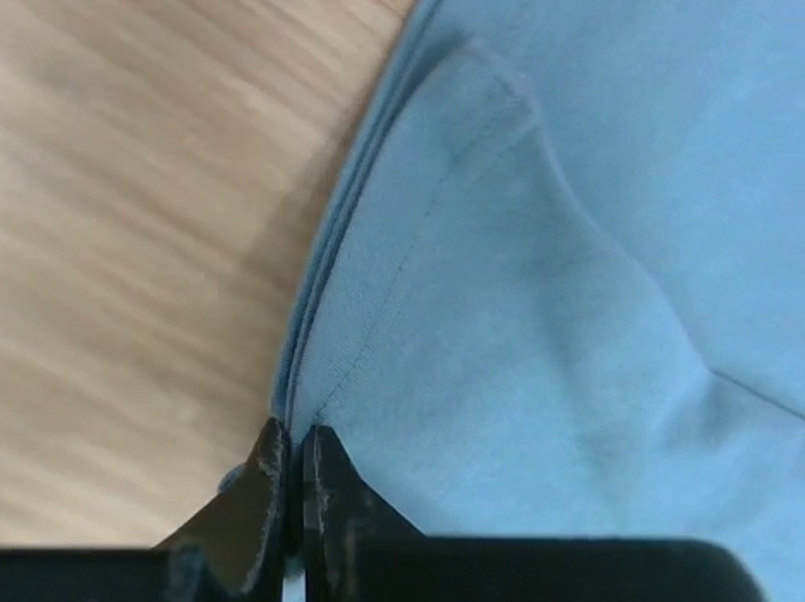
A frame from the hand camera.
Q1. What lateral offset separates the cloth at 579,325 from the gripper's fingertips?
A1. 66 mm right

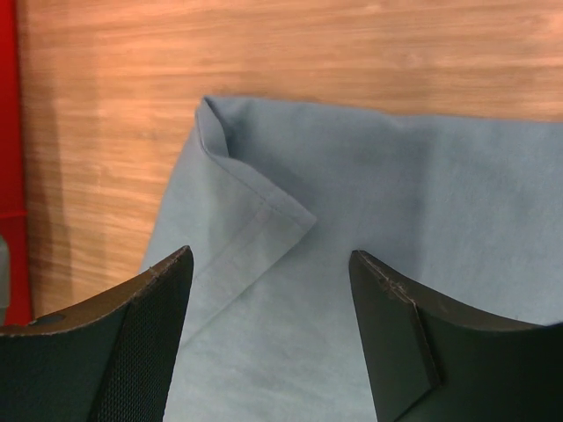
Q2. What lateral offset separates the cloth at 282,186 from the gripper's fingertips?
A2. 4 mm right

